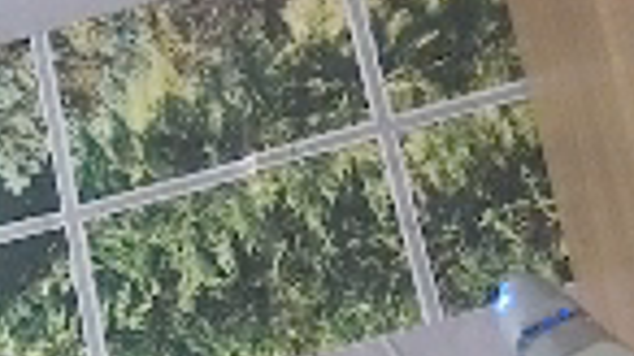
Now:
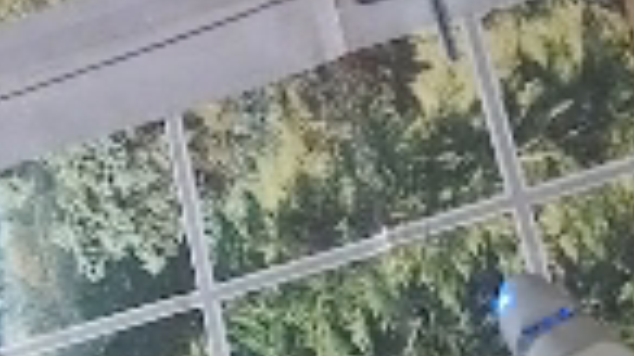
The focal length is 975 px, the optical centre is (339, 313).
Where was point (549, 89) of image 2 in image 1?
[417, 19]
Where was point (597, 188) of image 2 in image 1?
[460, 118]
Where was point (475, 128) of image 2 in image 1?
[344, 55]
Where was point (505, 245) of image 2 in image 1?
[370, 170]
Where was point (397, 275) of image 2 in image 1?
[263, 198]
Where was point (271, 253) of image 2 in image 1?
[137, 175]
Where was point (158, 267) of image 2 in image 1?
[21, 185]
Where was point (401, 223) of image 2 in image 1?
[269, 147]
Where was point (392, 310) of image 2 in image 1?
[258, 232]
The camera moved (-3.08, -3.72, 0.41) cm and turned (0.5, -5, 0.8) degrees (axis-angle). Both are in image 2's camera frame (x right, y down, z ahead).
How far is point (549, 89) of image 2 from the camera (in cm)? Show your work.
Same point in image 1: (417, 19)
Lens distortion: small, but non-square pixels can throw off triangulation
Estimated depth ≈ 59.2 cm
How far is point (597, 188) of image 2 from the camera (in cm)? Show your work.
Same point in image 1: (460, 118)
Lens distortion: small, but non-square pixels can throw off triangulation
Estimated depth ≈ 57.7 cm
